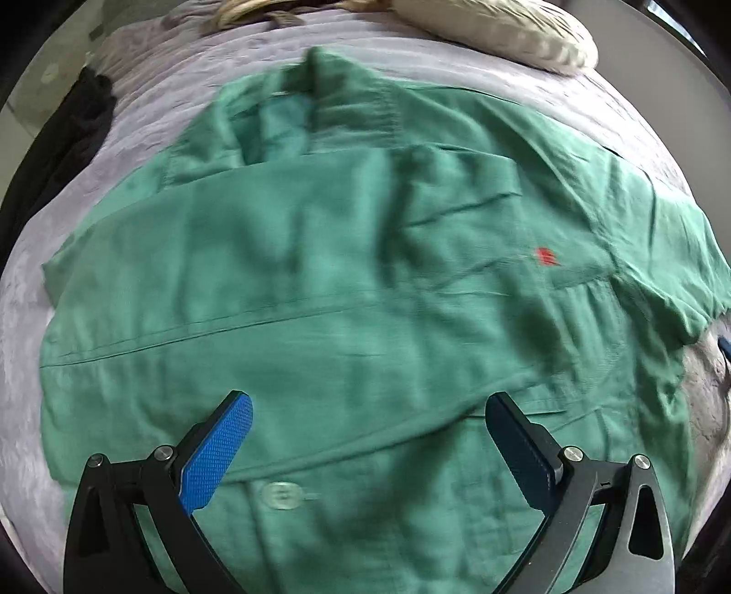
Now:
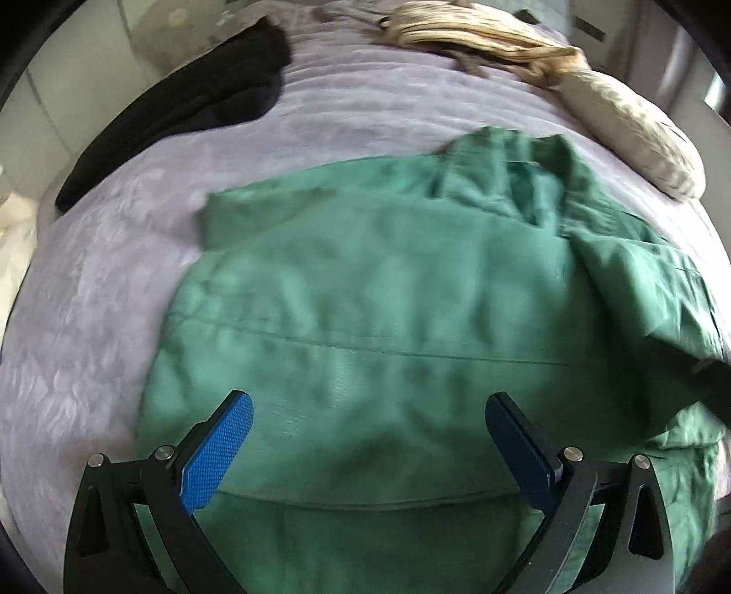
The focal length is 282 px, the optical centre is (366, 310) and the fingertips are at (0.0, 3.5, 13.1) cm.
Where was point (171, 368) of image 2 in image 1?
[46, 410]
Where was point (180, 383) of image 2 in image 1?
[51, 418]
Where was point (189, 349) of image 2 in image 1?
[47, 391]
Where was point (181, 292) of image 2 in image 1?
[42, 349]
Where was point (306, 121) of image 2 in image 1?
[105, 158]
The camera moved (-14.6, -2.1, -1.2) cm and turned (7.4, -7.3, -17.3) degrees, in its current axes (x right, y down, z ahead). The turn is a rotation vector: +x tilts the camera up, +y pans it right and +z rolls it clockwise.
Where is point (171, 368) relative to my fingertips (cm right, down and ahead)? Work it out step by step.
Same point in image 1: (46, 410)
Lens distortion: too large to triangulate
Depth by eye ≈ 14.6 cm
Right of the camera ≈ -12.5 cm
Down from the camera ≈ 3.7 cm
Offset = (right, down, depth) − fingertips = (-12.5, 3.7, 14.6) − (0.0, 3.5, 13.1) = (-12.5, 0.2, 1.5) cm
Between the fingers? no
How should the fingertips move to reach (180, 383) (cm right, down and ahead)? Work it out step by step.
Same point in image 1: (51, 418)
Lens distortion: too large to triangulate
Depth by eye ≈ 14.2 cm
Right of the camera ≈ -11.5 cm
Down from the camera ≈ 4.5 cm
Offset = (right, down, depth) − fingertips = (-11.5, 4.5, 14.2) − (0.0, 3.5, 13.1) = (-11.5, 1.0, 1.1) cm
Between the fingers? no
